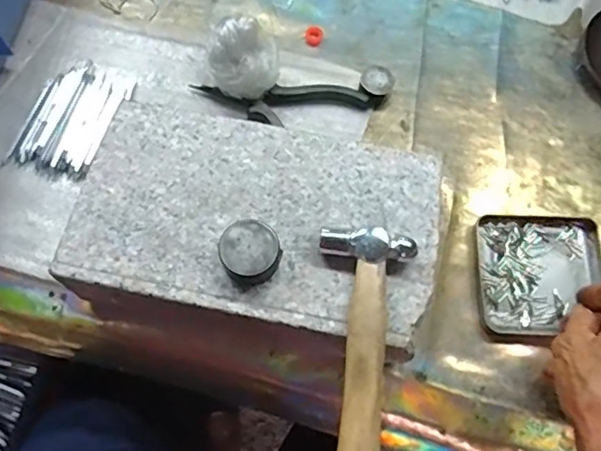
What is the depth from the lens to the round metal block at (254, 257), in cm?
35.3
